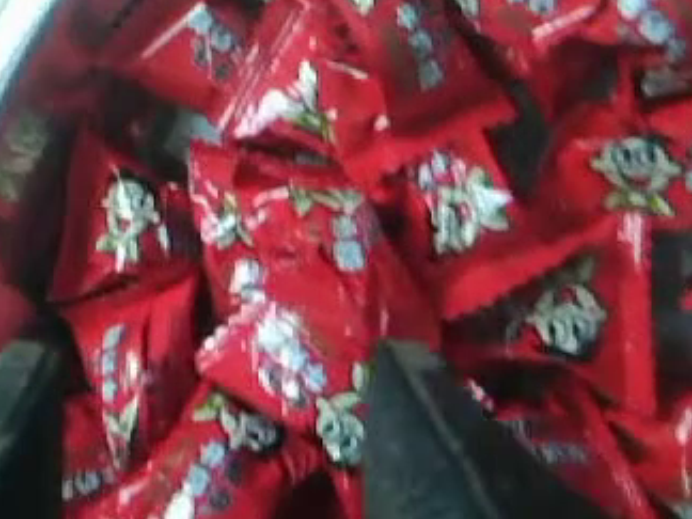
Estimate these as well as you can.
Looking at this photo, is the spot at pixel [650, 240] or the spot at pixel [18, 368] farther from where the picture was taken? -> spot at pixel [650, 240]
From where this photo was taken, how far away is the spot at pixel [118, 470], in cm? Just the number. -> 18.0
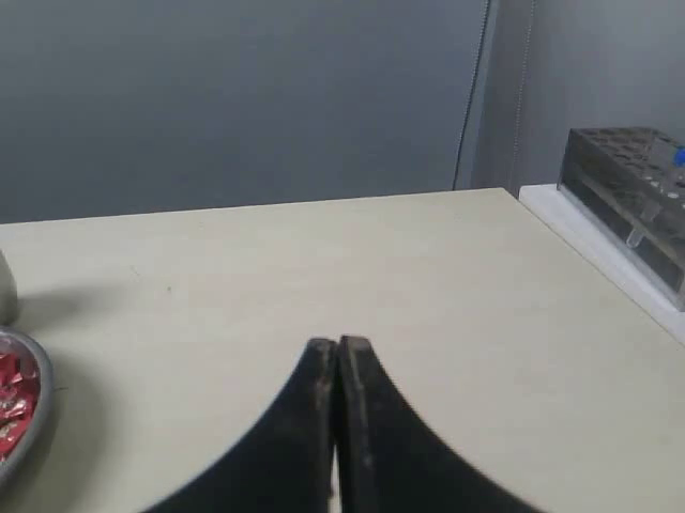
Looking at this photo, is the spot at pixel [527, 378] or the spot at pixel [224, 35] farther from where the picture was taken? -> spot at pixel [224, 35]
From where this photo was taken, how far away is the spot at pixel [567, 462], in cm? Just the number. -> 35.9
